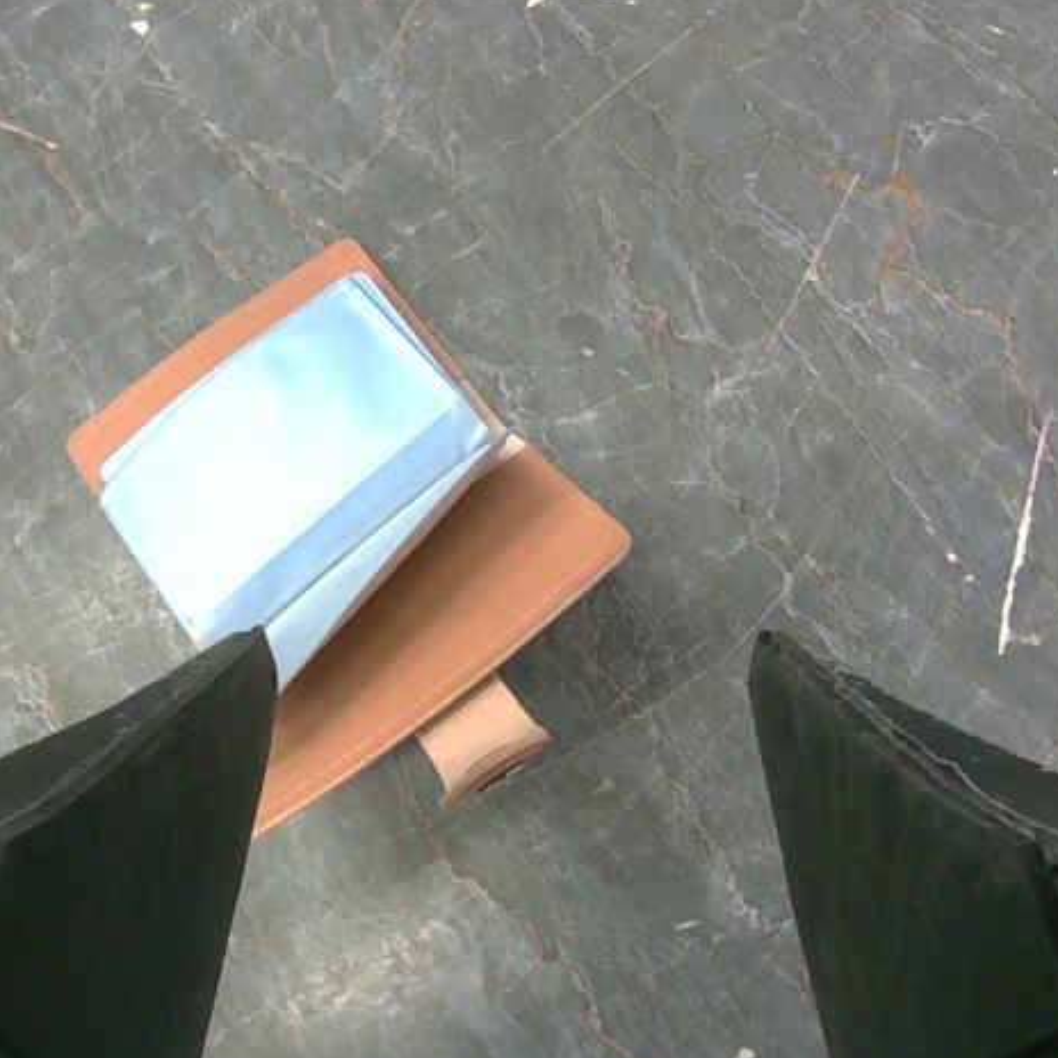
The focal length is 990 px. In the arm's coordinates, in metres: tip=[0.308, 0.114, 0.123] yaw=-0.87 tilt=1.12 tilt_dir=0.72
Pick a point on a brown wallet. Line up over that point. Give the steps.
Brown wallet: at (521, 548)
Going straight down, the gripper lands at: (528, 704)
Gap right in the picture ≈ -0.001 m
Gap up in the picture ≈ 0.030 m
Picture right, in the arm's axes = (cos(yaw), sin(yaw)) = (cos(-0.87), sin(-0.87)) = (0.645, -0.764)
Picture up, in the arm's axes = (-sin(yaw), cos(yaw)) = (0.764, 0.645)
Move = gap right × picture right + gap up × picture up = -0.001 × (0.645, -0.764) + 0.030 × (0.764, 0.645) = (0.022, 0.020) m
Target = tip + move = (0.308, 0.114) + (0.022, 0.020) = (0.330, 0.134) m
Length of the move = √(0.022² + 0.020²) = 0.030 m
Lined up to begin with (within 0.02 m)? 0.030 ≥ 0.02, so no
